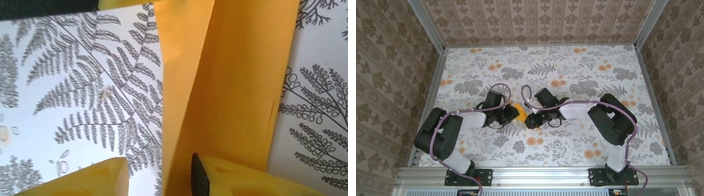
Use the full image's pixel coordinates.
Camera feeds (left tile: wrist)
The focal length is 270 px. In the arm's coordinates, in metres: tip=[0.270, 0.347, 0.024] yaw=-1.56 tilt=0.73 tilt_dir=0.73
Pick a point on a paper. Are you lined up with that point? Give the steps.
Paper: pixel (246, 37)
Spot straight below the gripper: (166, 166)
Error right in the image ≈ 0.028 m
Error up in the image ≈ 0.044 m
Image right, in the arm's axes = (cos(yaw), sin(yaw)) = (cos(-1.56), sin(-1.56)) = (0.011, -1.000)
Image up, in the arm's axes = (-sin(yaw), cos(yaw)) = (1.000, 0.011)
Move = error right × image right + error up × image up = 0.028 × (0.011, -1.000) + 0.044 × (1.000, 0.011) = (0.044, -0.028) m
Target = tip + move = (0.270, 0.347) + (0.044, -0.028) = (0.314, 0.319) m
Length of the move = √(0.044² + (-0.028)²) = 0.052 m
Lined up (within 0.02 m)? 0.052 ≥ 0.02, so no
